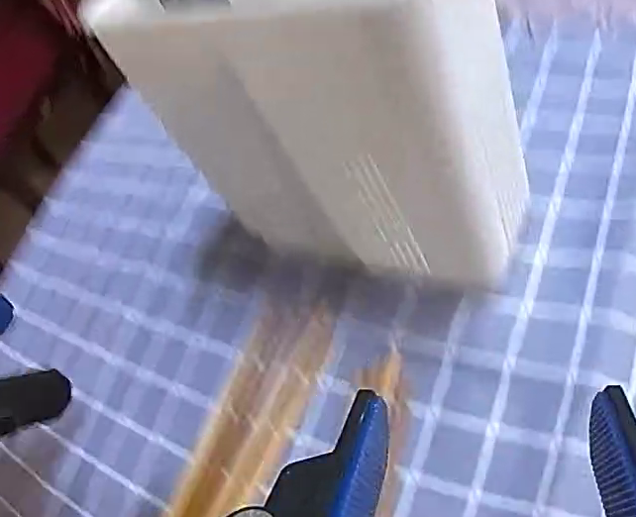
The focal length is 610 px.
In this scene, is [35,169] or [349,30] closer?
[349,30]

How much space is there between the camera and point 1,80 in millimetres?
1236

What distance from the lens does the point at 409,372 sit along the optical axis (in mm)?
252

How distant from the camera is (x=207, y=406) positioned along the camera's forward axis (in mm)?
285

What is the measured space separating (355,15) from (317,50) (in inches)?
0.82

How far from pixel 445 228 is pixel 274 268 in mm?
115

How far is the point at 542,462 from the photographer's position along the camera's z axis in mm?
208

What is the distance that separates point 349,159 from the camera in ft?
0.682

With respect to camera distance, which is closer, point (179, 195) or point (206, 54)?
point (206, 54)

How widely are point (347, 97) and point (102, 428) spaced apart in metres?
0.226

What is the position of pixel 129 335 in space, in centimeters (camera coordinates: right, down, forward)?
(-10.8, 4.2, 33.2)

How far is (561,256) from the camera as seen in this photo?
25.0cm

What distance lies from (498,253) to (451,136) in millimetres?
73

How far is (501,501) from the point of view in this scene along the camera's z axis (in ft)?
0.681

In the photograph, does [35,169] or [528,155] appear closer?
[528,155]

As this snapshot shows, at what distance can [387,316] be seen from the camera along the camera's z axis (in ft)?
0.888

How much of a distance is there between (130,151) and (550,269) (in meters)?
0.313

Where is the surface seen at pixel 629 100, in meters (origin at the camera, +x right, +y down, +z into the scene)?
(0.159, -0.084, 0.280)

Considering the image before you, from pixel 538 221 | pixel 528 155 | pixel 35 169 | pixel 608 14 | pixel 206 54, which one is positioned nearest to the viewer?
pixel 206 54

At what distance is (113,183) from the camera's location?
1.374 ft

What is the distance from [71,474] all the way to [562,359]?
0.841 feet

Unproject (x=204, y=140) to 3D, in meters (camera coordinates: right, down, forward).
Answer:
(-0.048, -0.047, 0.245)

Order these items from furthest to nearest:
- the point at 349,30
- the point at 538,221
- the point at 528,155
the point at 528,155 > the point at 538,221 > the point at 349,30
